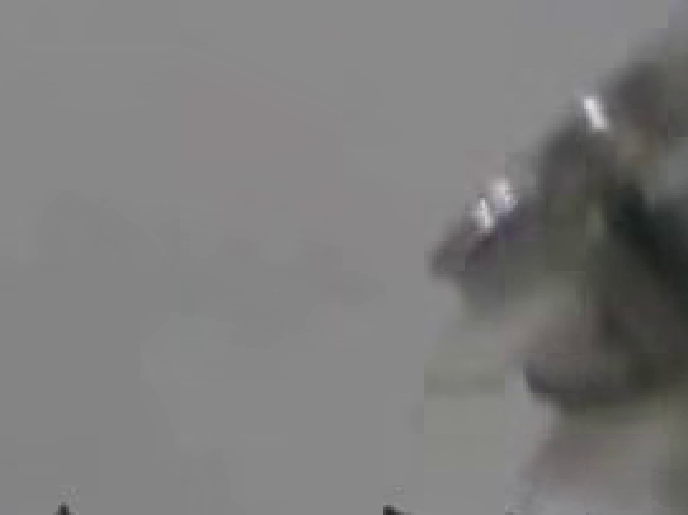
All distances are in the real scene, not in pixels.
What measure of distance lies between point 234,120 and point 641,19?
345mm

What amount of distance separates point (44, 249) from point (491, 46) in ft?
1.30

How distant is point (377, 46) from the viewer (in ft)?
2.32

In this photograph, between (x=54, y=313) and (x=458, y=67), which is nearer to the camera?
(x=54, y=313)

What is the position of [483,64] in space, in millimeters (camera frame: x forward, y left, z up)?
(725, -108, 154)

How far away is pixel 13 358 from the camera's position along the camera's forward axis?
2.016 ft

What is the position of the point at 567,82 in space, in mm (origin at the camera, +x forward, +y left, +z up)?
(740, -176, 140)

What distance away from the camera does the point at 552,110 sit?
0.74 meters

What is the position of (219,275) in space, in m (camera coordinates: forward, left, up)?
(0.661, 0.100, -0.014)

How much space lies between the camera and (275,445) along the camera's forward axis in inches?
26.00

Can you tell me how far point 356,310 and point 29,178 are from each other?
0.28 m

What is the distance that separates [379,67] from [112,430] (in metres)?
0.36

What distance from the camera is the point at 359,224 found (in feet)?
2.27

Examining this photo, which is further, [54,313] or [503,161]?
[503,161]

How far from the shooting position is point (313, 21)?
69.6 centimetres

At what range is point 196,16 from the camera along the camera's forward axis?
67.4cm

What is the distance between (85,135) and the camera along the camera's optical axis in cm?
64.4

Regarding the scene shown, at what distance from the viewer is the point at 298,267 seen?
2.219ft

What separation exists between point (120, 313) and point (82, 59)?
20.3cm

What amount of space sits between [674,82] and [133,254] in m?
0.38
